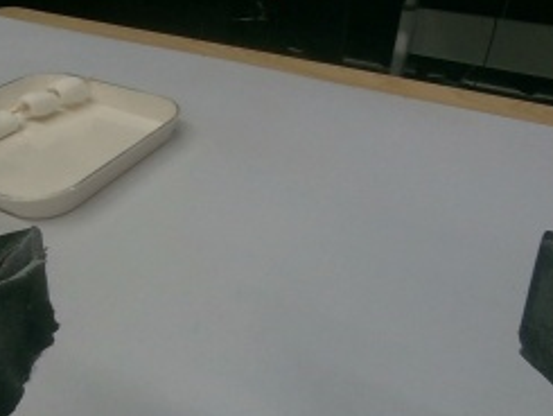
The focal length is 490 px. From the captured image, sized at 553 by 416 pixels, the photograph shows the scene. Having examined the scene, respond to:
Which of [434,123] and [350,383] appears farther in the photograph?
[434,123]

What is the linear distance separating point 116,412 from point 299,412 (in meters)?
0.068

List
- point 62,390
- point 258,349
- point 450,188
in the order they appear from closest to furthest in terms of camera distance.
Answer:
1. point 62,390
2. point 258,349
3. point 450,188

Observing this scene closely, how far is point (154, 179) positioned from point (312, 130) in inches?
5.05

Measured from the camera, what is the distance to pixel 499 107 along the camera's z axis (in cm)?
46.1

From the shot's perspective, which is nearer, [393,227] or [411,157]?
[393,227]

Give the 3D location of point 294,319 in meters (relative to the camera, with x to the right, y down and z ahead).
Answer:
(0.008, 0.050, 0.219)

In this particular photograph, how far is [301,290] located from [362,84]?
0.319 metres

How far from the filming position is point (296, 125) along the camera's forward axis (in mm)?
375

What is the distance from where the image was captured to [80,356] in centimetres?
19.4

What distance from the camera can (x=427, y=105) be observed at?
1.366ft

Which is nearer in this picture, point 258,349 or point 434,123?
point 258,349

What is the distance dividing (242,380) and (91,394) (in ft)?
0.192

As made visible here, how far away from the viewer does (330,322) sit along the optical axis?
0.219 m

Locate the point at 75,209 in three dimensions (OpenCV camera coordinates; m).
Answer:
(-0.116, 0.001, 0.273)

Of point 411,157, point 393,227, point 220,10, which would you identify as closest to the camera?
point 393,227

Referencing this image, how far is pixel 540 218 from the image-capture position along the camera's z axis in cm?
29.4

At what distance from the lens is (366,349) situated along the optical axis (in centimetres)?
20.9

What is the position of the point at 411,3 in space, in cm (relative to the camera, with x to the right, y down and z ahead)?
(43.4, -66.0, 164.3)

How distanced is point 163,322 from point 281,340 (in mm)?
52

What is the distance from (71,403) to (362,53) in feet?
5.918

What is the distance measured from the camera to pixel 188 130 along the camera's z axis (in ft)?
1.179

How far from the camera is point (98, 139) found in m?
0.339
